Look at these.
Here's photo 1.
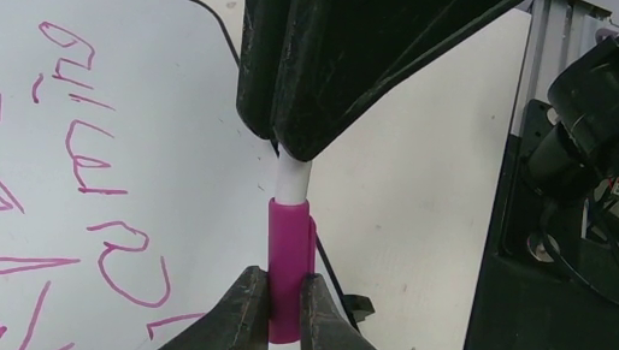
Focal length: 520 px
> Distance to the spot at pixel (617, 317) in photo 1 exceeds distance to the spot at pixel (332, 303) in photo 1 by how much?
319 millimetres
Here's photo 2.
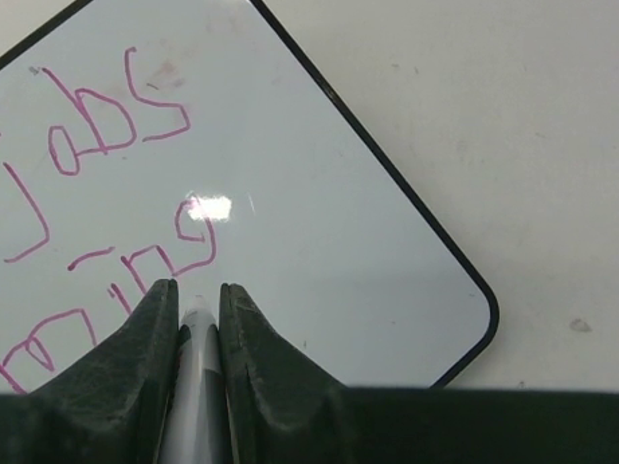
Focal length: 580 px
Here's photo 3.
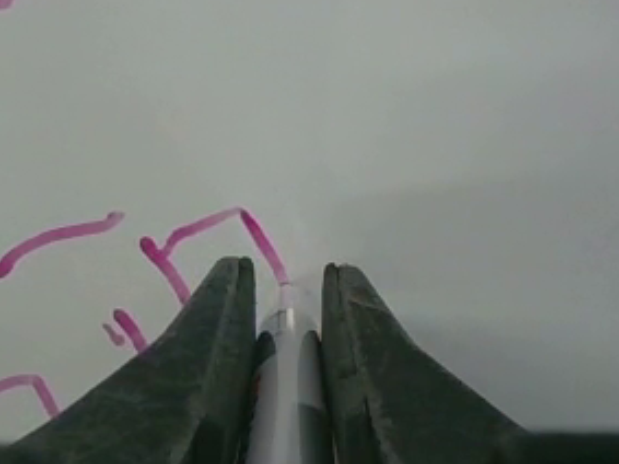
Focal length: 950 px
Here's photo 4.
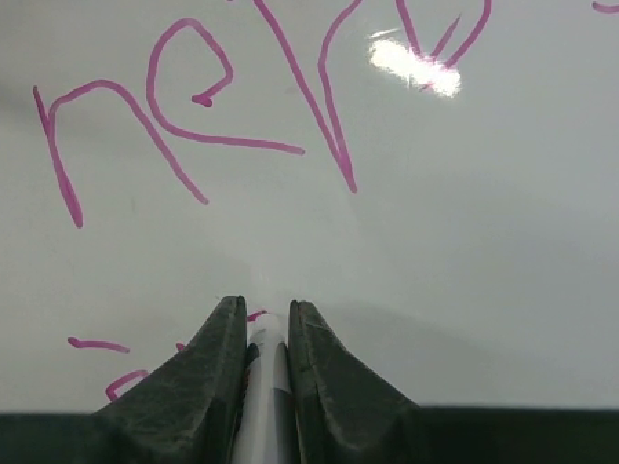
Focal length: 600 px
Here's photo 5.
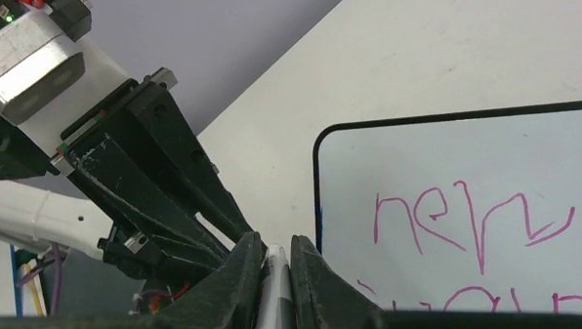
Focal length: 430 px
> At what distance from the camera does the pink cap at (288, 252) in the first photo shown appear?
138 millimetres
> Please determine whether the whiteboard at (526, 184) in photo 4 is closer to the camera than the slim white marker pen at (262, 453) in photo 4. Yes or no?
no
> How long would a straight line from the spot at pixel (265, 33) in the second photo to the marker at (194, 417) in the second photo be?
272 millimetres
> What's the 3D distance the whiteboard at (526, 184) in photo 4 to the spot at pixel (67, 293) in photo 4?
141 millimetres
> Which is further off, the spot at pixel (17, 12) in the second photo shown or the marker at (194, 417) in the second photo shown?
the spot at pixel (17, 12) in the second photo shown
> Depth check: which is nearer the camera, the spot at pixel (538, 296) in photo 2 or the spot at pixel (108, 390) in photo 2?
the spot at pixel (108, 390) in photo 2
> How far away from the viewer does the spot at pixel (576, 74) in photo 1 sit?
406 millimetres
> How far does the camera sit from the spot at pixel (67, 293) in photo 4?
175 millimetres
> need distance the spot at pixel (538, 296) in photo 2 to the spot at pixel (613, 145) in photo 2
127 millimetres
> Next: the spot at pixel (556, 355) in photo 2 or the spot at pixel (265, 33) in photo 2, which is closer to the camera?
the spot at pixel (265, 33) in photo 2
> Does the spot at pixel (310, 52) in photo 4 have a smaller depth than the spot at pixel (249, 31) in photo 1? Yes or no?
no
